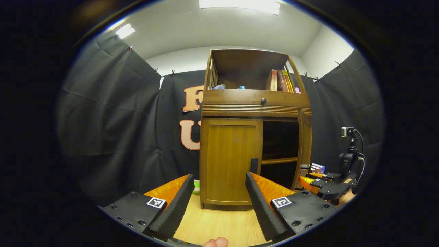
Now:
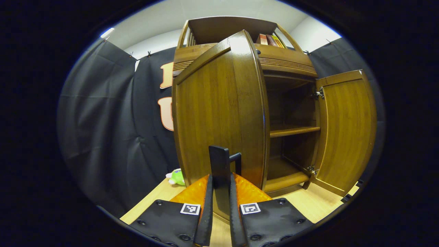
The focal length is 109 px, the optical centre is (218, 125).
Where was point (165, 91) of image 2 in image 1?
[187, 114]
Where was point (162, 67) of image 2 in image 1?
[185, 90]
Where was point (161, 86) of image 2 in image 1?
[184, 109]
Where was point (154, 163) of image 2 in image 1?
[167, 172]
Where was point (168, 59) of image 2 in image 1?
[191, 83]
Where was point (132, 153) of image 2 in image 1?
[150, 162]
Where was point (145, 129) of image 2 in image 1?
[164, 143]
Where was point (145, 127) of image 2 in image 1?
[165, 141]
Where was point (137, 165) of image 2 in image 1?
[152, 172]
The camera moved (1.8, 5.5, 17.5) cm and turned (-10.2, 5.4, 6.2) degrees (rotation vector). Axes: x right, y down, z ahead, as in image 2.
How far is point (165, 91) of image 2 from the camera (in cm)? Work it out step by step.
Match in image 1: (187, 114)
Lens distortion: too large to triangulate
Depth by eye ≈ 85.9 cm
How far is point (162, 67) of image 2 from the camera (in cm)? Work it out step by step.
Match in image 1: (185, 90)
Lens distortion: too large to triangulate
Depth by eye ≈ 84.9 cm
